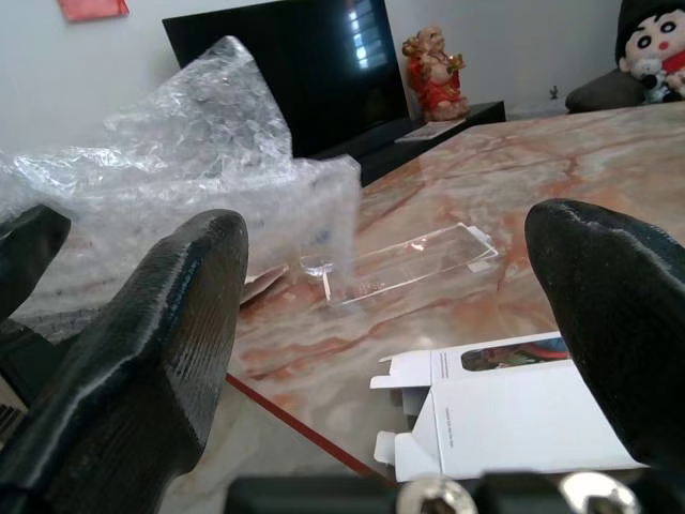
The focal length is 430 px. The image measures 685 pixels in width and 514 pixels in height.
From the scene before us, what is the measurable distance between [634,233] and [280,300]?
45.3cm

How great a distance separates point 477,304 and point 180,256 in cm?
35.3

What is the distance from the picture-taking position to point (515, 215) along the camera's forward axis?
1.731 feet

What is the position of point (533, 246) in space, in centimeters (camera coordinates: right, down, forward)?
(4.5, -0.1, 9.8)

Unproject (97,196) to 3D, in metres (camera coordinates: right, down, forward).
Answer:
(-0.097, -0.022, 0.173)

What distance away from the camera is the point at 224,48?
8.13 inches

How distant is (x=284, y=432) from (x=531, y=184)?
1.569 feet

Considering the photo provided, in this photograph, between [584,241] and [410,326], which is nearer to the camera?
[584,241]

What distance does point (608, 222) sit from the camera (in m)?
0.076

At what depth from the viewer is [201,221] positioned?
8.8 cm

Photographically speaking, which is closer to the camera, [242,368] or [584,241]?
[584,241]

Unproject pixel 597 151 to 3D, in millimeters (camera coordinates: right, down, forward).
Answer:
(392, -149, 648)

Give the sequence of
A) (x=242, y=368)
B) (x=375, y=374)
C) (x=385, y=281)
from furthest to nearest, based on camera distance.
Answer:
(x=385, y=281) > (x=242, y=368) > (x=375, y=374)

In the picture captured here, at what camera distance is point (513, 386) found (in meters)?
0.254

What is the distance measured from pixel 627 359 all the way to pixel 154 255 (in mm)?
78

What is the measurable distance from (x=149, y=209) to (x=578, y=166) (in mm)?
618

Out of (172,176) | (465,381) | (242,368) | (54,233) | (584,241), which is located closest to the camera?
(584,241)

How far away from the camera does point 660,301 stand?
2.37 inches

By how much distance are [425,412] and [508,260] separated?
0.755ft

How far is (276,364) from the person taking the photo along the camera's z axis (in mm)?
393

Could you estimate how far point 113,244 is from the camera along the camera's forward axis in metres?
0.173

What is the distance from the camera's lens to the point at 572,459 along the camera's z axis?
221 millimetres
